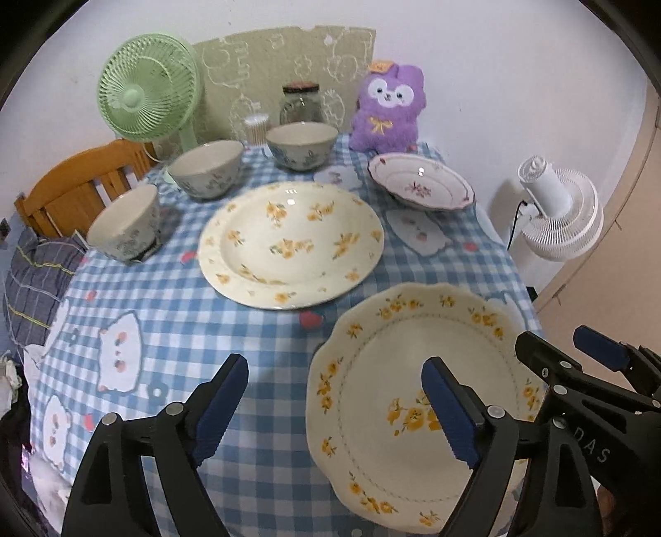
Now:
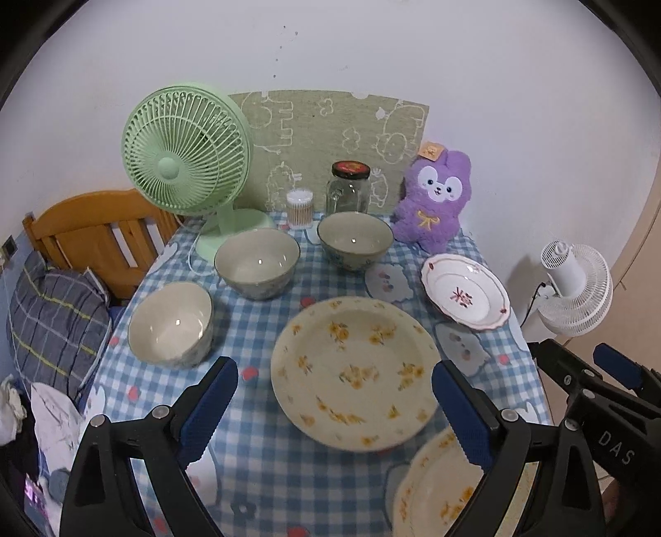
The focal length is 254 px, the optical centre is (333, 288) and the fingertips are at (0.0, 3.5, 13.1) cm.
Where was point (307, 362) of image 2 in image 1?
[239, 237]
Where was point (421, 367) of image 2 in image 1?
[358, 233]
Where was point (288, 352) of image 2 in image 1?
[220, 226]
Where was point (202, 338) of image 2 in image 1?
[142, 217]
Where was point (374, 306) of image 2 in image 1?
[312, 187]
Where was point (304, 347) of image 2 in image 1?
[237, 223]
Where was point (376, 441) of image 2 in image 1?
[293, 298]
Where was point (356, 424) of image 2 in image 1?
[278, 286]
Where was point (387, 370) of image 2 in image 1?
[323, 242]
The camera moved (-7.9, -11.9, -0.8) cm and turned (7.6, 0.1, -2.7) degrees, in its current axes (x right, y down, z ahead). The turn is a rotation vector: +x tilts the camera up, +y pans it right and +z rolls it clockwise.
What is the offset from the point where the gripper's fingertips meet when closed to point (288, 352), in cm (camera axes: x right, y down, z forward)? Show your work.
Same point in image 1: (220, 226)
Lens distortion: too large to triangulate
Depth by eye: about 28.7 cm
Right of the camera: about -5.2 cm
Down from the camera: about 7.5 cm
From the fingertips = (right, down, depth) - fingertips = (-5.2, 7.5, 28.7) - (0.0, 3.5, 13.1) = (-5.2, 4.0, 15.6) cm
Between the fingers? no
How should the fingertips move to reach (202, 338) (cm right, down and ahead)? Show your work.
Same point in image 1: (142, 217)
Lens distortion: too large to triangulate
Depth by eye: about 24.7 cm
Right of the camera: about -14.2 cm
Down from the camera: about 5.4 cm
From the fingertips = (right, down, depth) - fingertips = (-14.2, 5.4, 24.7) - (0.0, 3.5, 13.1) = (-14.2, 1.9, 11.6) cm
Between the fingers? no
